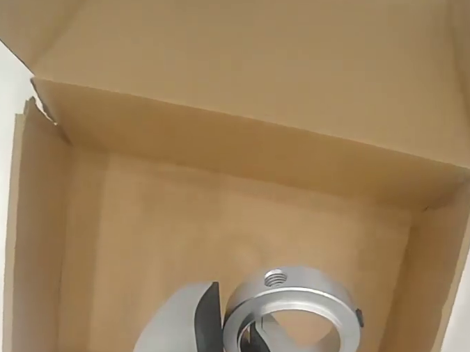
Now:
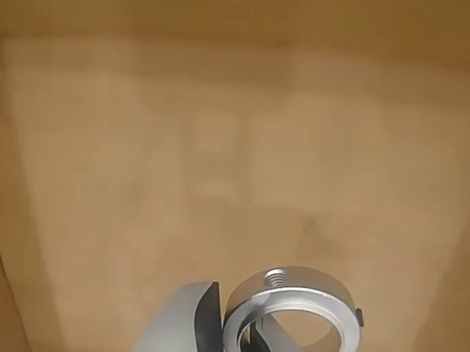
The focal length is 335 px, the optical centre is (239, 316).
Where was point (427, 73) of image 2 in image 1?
[327, 199]
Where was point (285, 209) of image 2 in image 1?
[256, 261]
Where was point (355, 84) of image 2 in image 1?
[293, 201]
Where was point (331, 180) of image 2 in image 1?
[281, 247]
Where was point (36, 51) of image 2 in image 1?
[125, 163]
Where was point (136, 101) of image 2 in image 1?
[178, 197]
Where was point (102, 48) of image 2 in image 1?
[164, 169]
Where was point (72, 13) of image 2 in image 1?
[156, 150]
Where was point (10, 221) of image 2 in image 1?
[76, 255]
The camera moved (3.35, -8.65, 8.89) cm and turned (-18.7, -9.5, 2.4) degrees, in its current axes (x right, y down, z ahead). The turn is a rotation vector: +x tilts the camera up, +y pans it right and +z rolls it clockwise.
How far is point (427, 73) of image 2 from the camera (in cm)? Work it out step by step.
In image 1: (327, 199)
Lens distortion: too large to triangulate
Depth ≈ 13.1 cm
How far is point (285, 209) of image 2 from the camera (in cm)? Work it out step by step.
In image 1: (256, 261)
Lens distortion: small
Without the rotation = (256, 261) rotated by (18.7, 9.5, -2.4) degrees = (313, 132)
Disparity in y = 132 − 209 = -77 px
Pixels from centre = 132 − 316 = -184 px
Depth = (focal length × move down − pixels from centre × move ahead) ÷ disparity = (335 × (-8.65) − (-184) × 8.89) ÷ (-77) = (-2897.75 − (-1635.76)) ÷ (-77) = -1261.99 ÷ (-77) = 16.4 cm
